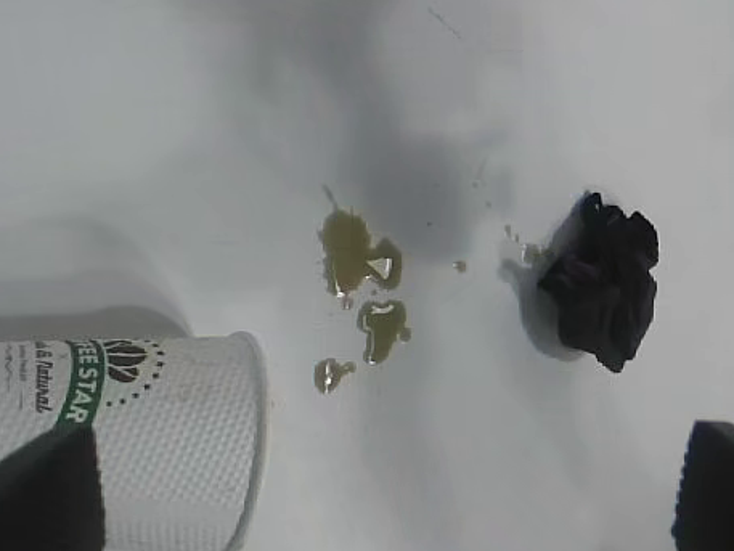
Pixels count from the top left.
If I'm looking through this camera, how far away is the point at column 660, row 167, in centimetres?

Around 49.6 cm.

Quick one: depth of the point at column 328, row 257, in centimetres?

The point at column 328, row 257 sits about 38.8 cm away.

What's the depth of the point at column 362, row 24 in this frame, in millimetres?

Somewhere near 379 mm.

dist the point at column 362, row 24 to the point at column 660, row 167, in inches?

Roughly 8.6 in in a straight line.

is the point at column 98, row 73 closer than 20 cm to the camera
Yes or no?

No.

